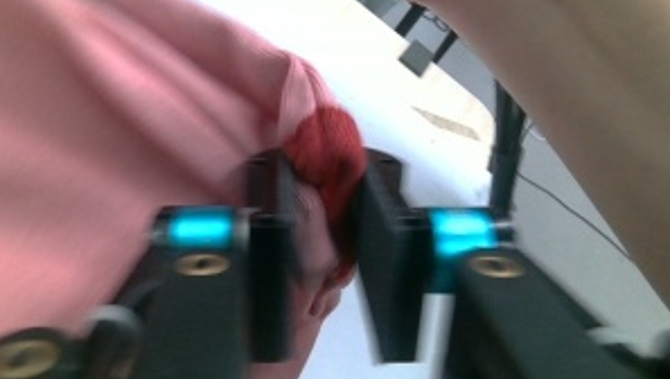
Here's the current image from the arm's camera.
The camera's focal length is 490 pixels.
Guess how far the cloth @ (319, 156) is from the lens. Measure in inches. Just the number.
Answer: 4.3
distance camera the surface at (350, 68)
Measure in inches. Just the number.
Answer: 11.2
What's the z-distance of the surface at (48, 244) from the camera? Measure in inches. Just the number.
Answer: 4.6
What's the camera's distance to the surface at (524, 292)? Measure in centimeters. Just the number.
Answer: 7.1
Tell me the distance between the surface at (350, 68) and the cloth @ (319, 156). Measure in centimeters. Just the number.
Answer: 18.5
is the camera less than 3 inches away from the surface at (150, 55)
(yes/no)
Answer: No
